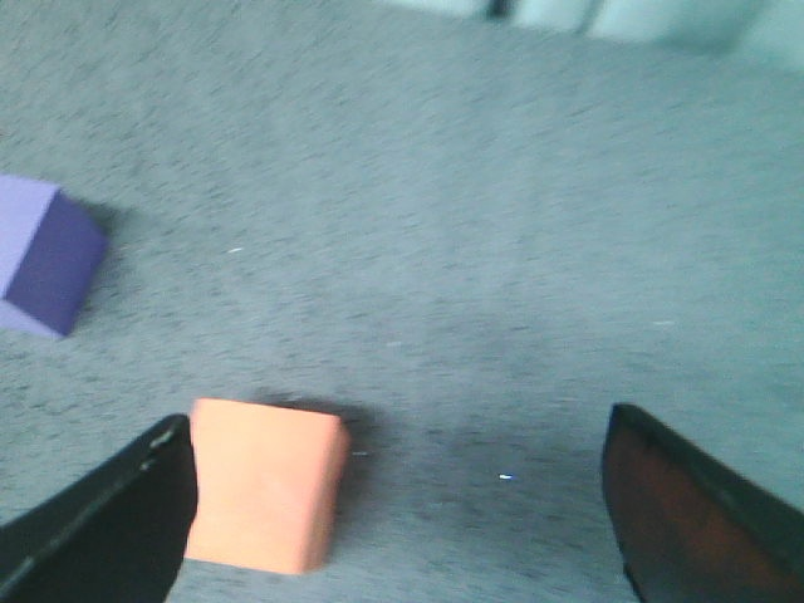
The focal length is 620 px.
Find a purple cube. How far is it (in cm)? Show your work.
Pixel: (52, 244)
Edge pixels: (53, 184), (53, 336)
Span in pixels = 336 - 184 = 152 px
True span ≈ 7.9 cm
Depth = focal length × true span / span in pixels = 620 × 7.9 / 152 = 32.2 cm
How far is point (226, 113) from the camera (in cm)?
39.2
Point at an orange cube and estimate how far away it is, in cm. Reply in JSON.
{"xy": [269, 461], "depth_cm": 24.9}
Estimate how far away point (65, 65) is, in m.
0.405
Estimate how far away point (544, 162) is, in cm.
38.0
